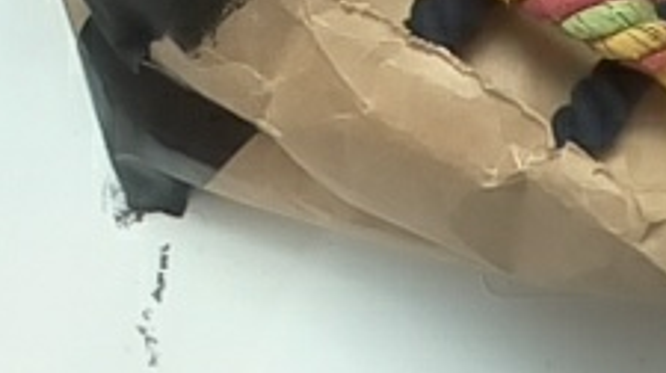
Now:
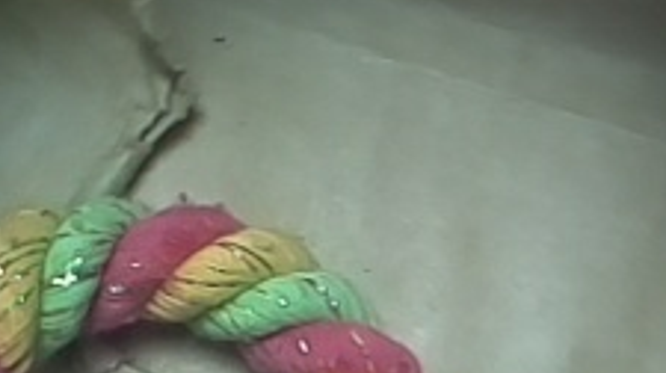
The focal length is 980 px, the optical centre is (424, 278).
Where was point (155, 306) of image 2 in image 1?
out of view
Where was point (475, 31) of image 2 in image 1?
out of view
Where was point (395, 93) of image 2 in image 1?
out of view
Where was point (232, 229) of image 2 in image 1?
out of view
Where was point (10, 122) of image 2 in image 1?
out of view
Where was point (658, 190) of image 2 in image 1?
out of view
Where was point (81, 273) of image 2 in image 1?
out of view
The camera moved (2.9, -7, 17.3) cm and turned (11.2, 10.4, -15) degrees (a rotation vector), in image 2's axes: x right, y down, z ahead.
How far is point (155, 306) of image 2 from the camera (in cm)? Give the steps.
Same point in image 1: out of view, so can't triangulate
Estimated depth ≈ 12.9 cm
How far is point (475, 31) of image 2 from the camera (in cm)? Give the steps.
Same point in image 1: out of view, so can't triangulate
Estimated depth ≈ 16.0 cm
